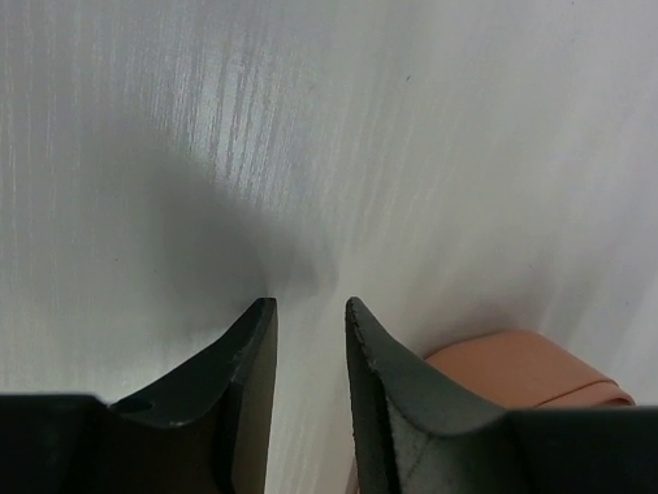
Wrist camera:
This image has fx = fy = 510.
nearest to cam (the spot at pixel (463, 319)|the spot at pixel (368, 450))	The spot at pixel (368, 450).
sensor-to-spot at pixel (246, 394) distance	8.8cm.
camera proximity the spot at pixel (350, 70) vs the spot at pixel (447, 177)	The spot at pixel (350, 70).
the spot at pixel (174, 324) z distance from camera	13.6cm.
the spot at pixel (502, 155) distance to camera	17.4cm.
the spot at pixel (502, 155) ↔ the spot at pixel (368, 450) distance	12.1cm.
